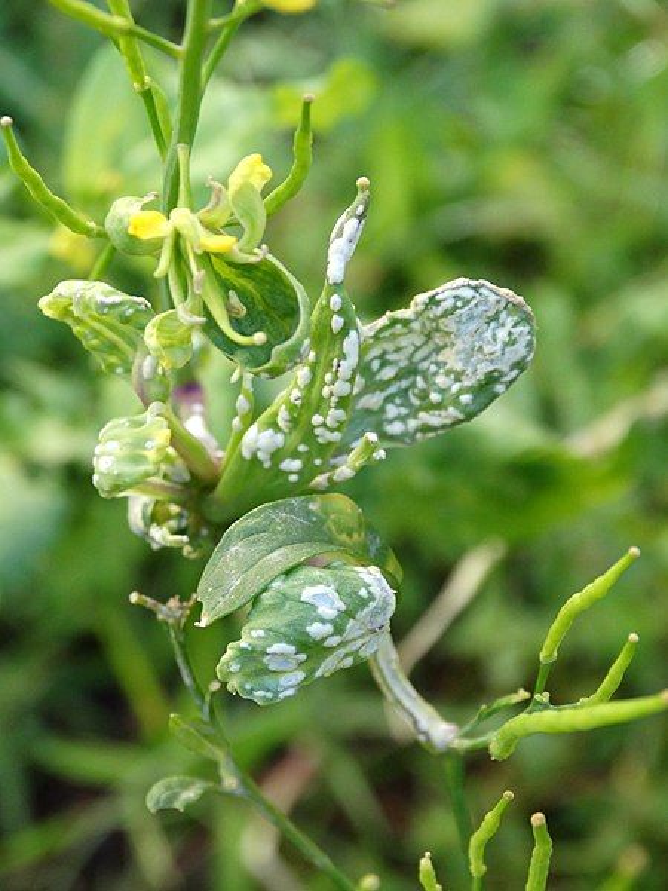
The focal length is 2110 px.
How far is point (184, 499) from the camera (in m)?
0.247
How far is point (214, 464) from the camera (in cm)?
24.9
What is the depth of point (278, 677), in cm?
22.3
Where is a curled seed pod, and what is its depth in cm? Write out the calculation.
Position in the image: (308, 392)
Edge pixels: (266, 499), (367, 181)
Size in pixels = √((367 - 266)² + (499 - 181)²) = 334 px
True size ≈ 3.8 cm
Depth = focal length × true size / size in pixels = 2110 × 3.8 / 334 = 24.0 cm
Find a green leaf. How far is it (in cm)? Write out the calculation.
Position in the image: (285, 548)
Edge pixels: (199, 582), (365, 521)
Size in pixels = √((365 - 199)² + (582 - 521)²) = 177 px
True size ≈ 1.9 cm
Depth = focal length × true size / size in pixels = 2110 × 1.9 / 177 = 22.6 cm
